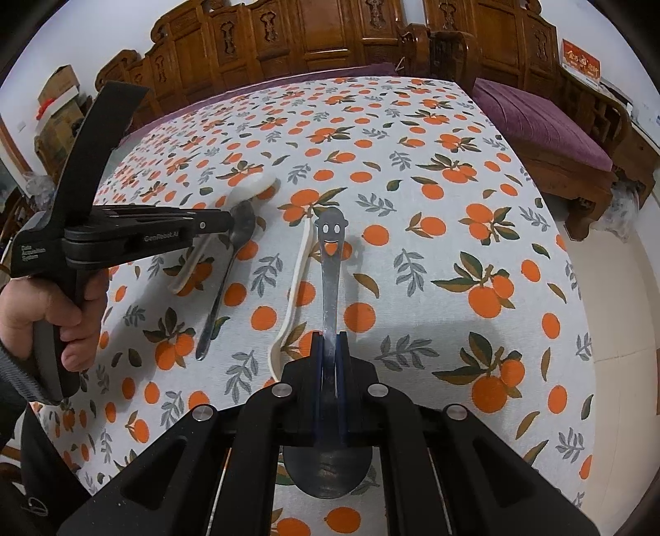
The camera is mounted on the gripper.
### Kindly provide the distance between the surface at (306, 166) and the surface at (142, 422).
About 30.2 centimeters, straight-line.

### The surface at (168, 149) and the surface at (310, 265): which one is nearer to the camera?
That would be the surface at (310, 265).

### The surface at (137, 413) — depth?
That's 14.8 centimeters.

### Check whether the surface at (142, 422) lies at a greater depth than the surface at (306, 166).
No.

